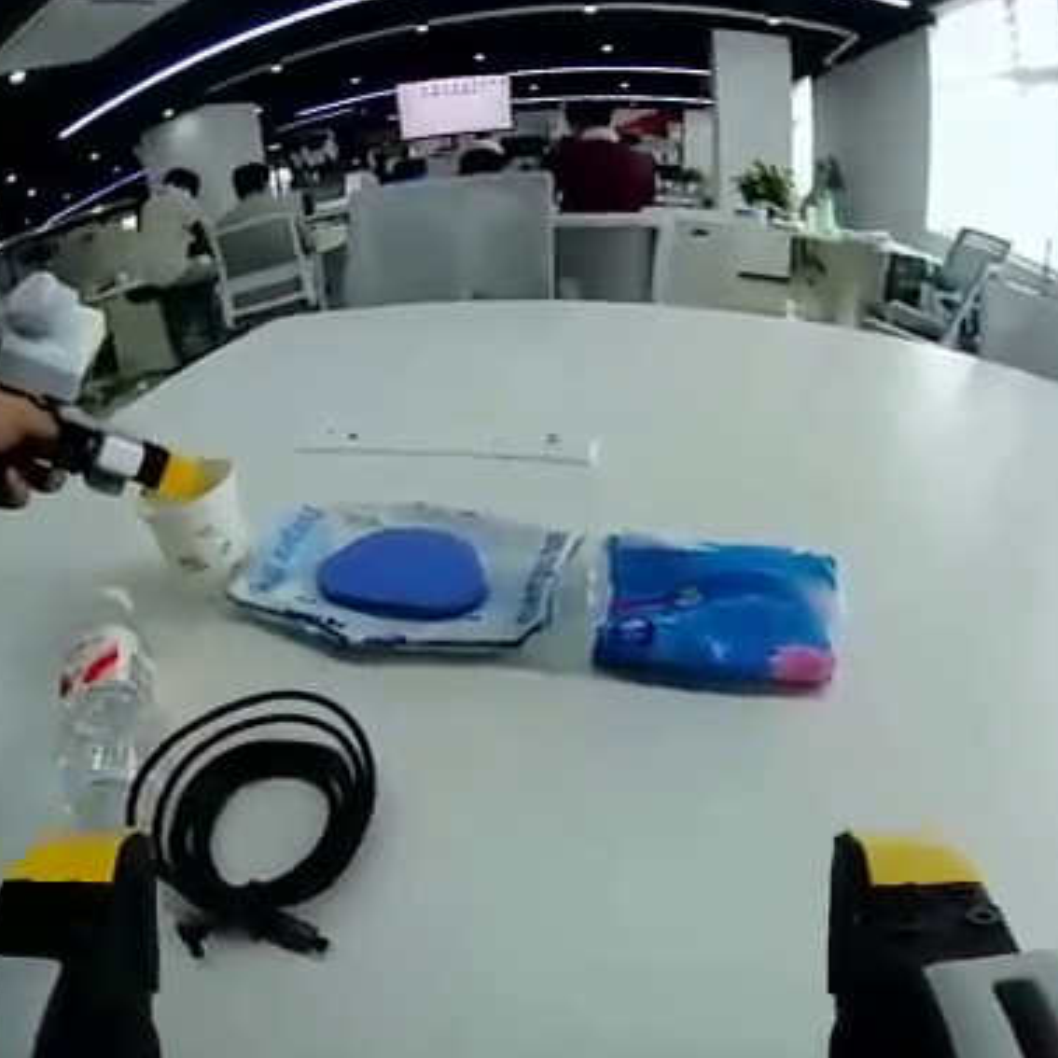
Input: From the camera's view, does the blue packet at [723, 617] sit to the right or to the left of the paper cup?
Output: right
Input: The blue disc stays put; if you carried the blue packet there, would you move it right or left across the image?
Output: left
